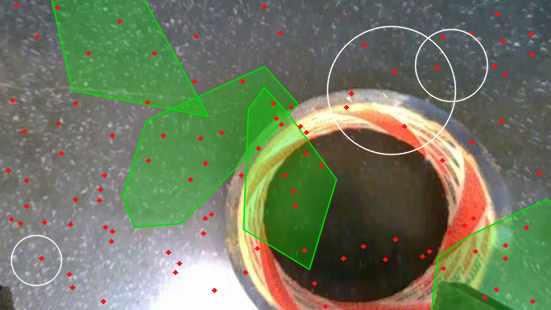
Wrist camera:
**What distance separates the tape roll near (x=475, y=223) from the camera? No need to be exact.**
16 centimetres

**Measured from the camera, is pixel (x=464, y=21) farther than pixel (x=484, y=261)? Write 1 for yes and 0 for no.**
1

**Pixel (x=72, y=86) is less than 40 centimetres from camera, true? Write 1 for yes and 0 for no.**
1

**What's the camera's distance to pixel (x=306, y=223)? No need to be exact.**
20 centimetres

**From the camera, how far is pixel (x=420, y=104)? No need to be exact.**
15 centimetres

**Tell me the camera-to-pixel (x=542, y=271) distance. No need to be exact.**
19 centimetres

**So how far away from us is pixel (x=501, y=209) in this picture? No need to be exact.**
15 centimetres

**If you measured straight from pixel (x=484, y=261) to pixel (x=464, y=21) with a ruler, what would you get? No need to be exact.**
11 centimetres

